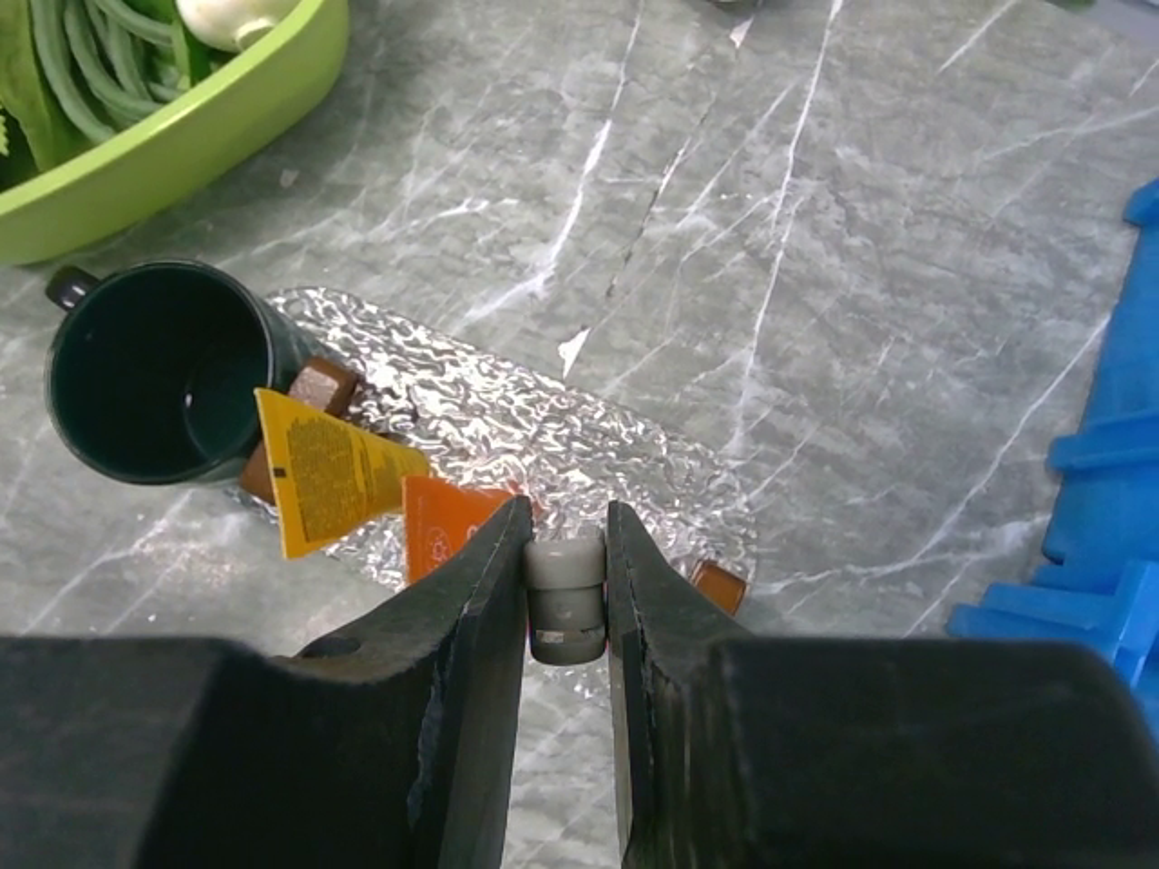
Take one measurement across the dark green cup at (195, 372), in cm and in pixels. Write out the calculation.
Actual span: about 9.4 cm
Edge pixels: (47, 372), (296, 372)
Span in the image = 296 - 47 = 249 px
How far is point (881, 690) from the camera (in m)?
0.03
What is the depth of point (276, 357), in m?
0.27
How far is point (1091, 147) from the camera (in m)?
0.37
